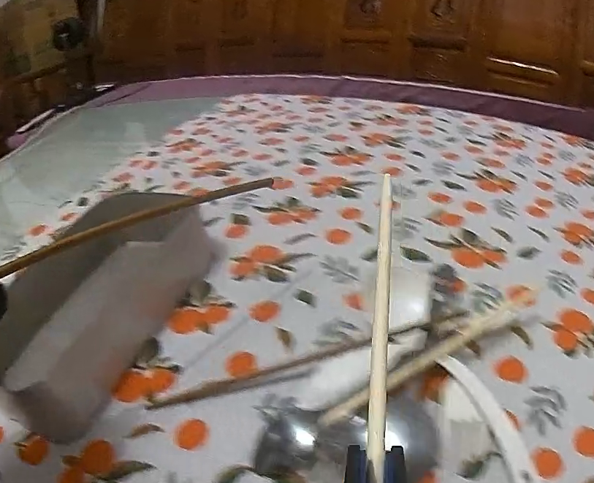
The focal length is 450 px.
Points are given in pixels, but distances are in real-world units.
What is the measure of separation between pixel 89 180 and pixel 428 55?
101.5cm

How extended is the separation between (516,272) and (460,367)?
13.4 cm

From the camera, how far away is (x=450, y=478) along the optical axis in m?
0.194

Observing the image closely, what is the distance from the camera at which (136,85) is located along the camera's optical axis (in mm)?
1735

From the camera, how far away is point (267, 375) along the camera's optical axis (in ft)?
0.883

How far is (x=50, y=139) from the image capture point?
892mm

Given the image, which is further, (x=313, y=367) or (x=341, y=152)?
(x=341, y=152)

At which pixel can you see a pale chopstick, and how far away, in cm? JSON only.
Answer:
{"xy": [378, 325], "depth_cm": 15.0}

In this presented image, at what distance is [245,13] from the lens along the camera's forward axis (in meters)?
1.480

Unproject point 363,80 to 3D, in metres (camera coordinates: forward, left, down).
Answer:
(1.263, -0.175, -0.480)

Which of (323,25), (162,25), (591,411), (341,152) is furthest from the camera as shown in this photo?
(162,25)

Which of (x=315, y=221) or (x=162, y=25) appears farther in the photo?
(x=162, y=25)

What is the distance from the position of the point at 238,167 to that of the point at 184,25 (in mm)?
1397

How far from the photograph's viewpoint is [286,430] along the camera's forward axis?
0.234m

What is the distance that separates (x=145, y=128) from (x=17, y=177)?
26.3cm

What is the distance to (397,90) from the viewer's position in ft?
3.785

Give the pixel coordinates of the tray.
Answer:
(84, 325)

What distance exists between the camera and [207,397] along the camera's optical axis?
0.260 meters

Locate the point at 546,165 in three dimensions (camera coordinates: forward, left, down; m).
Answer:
(0.485, -0.294, -0.107)
